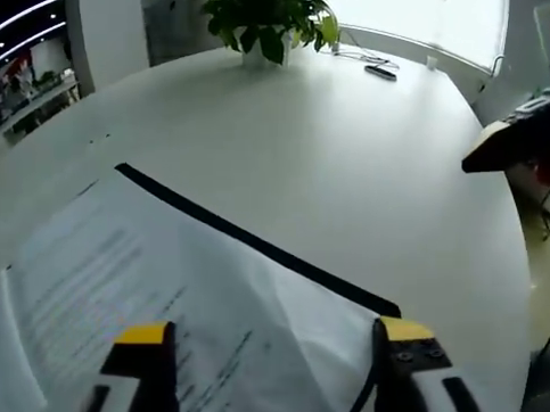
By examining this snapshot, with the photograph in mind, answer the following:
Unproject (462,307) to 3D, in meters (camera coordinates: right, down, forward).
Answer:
(0.137, 0.073, 0.123)

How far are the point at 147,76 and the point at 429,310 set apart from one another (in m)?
0.911

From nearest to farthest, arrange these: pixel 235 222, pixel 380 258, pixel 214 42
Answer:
pixel 380 258, pixel 235 222, pixel 214 42

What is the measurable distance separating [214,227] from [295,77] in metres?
0.454

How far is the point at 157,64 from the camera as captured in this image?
106.05 inches

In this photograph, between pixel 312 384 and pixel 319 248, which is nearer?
pixel 312 384

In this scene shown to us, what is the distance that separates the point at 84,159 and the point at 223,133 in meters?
0.219

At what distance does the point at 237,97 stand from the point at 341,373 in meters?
0.420

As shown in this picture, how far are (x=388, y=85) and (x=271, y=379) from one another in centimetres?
64.2

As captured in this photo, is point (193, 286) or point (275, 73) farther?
point (275, 73)

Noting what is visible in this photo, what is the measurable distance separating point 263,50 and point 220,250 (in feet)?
1.709

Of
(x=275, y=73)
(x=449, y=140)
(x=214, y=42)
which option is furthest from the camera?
(x=214, y=42)

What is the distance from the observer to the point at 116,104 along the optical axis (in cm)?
45.3

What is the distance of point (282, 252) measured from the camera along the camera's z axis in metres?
0.164

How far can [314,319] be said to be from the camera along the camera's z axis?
0.380 ft

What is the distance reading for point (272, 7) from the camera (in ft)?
1.380

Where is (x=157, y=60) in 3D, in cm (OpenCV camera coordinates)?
(-165.5, -207.6, 265.7)

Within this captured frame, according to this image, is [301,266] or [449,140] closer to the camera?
[301,266]

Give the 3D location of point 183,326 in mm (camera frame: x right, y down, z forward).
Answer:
(-51, 66, 115)

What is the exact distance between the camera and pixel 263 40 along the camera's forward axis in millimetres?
468

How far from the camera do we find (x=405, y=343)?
0.075 meters

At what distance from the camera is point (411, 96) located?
46.8cm

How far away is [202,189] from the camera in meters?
0.213
